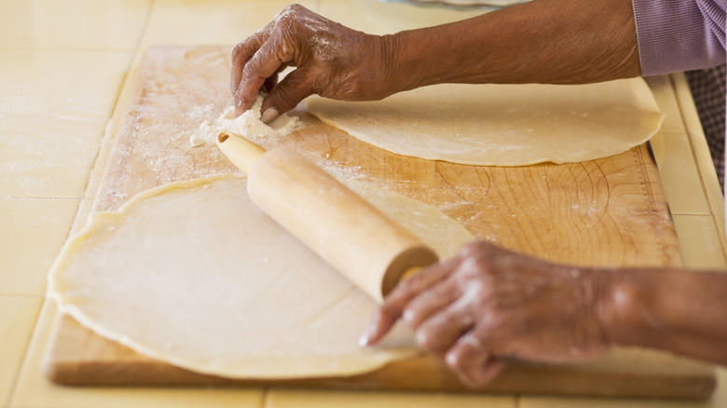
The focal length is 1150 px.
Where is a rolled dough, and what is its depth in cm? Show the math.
Location: (228, 282)
Edge pixels: (53, 267), (471, 238)
Apparent span = sqrt((471 - 53)^2 + (267 - 238)^2) = 419 px
Real span: about 29.7 cm
Depth = focal length * real span / apparent span = 1150 * 29.7 / 419 = 81.5 cm
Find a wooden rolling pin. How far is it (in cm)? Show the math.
Location: (328, 215)
Edge pixels: (218, 137), (408, 273)
Apparent span = sqrt((408 - 218)^2 + (273 - 137)^2) = 234 px
Real span: about 16.5 cm
Depth = focal length * real span / apparent span = 1150 * 16.5 / 234 = 81.1 cm
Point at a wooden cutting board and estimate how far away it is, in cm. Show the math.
Location: (463, 191)
Edge pixels: (104, 182), (678, 265)
Apparent span = sqrt((678 - 104)^2 + (265 - 182)^2) = 580 px
Real span: about 46.4 cm
Depth = focal length * real span / apparent span = 1150 * 46.4 / 580 = 92.0 cm
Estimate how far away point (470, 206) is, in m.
0.909
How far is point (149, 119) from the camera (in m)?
1.017
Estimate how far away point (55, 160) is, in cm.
99.4
